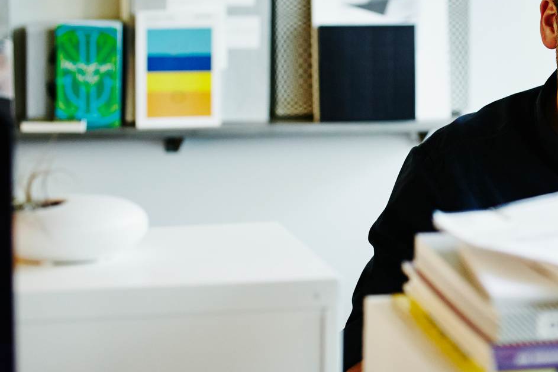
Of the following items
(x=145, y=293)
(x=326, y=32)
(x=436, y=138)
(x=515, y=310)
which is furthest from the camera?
(x=326, y=32)

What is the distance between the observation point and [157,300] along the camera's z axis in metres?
0.92

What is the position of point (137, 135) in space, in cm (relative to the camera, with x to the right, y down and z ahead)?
(-34, -12, 285)

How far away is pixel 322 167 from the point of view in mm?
2961

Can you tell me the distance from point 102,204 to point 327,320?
8.5 inches

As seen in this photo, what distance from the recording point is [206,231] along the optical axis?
3.68 feet

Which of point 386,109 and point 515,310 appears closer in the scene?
point 515,310

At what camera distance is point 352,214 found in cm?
297

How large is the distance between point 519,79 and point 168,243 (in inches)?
81.1

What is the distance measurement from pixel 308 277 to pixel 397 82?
1.93 meters

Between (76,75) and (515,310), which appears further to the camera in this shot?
(76,75)

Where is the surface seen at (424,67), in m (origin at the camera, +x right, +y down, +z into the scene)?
(0.36, -0.30, 2.88)

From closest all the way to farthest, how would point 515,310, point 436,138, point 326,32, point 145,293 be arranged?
point 515,310 < point 145,293 < point 436,138 < point 326,32

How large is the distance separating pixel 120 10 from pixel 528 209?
2.12 meters

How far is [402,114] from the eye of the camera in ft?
9.30

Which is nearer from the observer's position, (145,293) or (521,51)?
(145,293)

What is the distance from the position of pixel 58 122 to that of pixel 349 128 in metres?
0.69

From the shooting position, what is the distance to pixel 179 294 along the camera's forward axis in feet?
3.03

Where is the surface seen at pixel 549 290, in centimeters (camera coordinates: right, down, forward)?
(18, 7, 78)

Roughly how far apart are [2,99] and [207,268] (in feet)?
6.46

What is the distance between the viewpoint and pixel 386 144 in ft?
9.66

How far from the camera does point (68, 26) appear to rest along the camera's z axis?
280 cm

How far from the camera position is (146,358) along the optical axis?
93 centimetres
